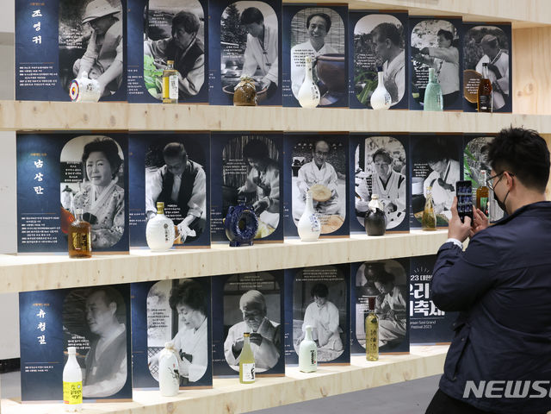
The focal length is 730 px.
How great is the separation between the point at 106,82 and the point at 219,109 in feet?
1.40

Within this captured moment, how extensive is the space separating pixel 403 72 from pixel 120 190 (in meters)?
1.43

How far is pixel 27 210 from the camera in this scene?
266 centimetres

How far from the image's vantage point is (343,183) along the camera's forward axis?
10.6 ft

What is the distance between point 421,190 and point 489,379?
4.70 ft

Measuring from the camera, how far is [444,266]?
2210 millimetres

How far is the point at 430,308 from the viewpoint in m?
3.48

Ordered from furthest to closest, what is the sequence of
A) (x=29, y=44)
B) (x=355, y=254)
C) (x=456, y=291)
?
(x=355, y=254) → (x=29, y=44) → (x=456, y=291)

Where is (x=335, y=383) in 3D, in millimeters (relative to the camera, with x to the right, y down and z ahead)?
(248, 731, 3025)

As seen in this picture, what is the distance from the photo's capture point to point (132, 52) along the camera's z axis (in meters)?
2.77

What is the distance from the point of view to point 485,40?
3.58 m

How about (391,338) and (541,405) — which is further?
(391,338)

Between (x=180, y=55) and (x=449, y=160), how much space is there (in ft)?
4.65

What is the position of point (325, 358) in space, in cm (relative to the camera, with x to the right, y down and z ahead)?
(22, 66, 316)

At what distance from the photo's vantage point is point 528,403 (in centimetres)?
214

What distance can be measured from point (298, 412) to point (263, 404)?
180 cm

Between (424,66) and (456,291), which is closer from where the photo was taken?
(456,291)

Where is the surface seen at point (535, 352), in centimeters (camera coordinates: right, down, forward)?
(76, 43, 213)

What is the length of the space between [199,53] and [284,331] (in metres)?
1.19

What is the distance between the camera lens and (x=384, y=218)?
325 centimetres

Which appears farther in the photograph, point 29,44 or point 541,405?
point 29,44

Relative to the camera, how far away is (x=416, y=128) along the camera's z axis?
325 cm

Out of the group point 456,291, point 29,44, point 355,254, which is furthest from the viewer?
point 355,254
